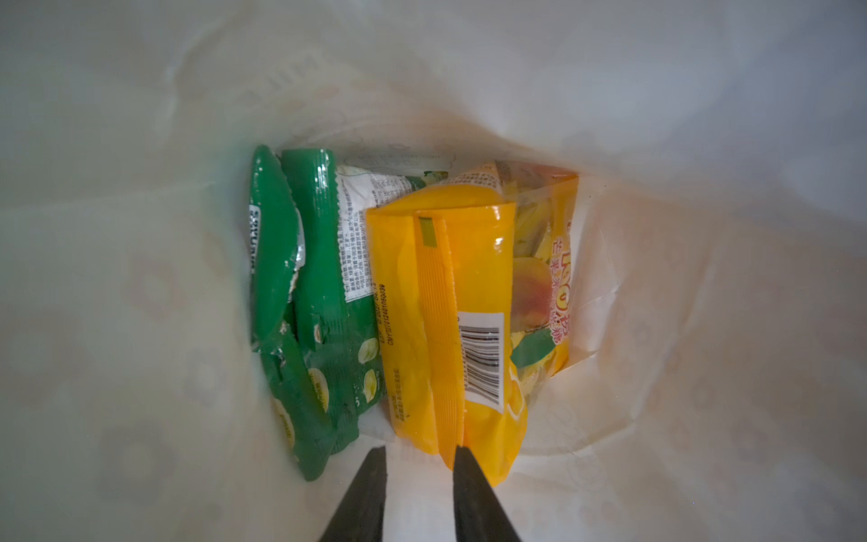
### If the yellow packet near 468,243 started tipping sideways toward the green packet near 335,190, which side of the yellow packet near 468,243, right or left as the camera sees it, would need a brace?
left

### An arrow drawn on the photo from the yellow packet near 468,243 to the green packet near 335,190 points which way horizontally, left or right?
left

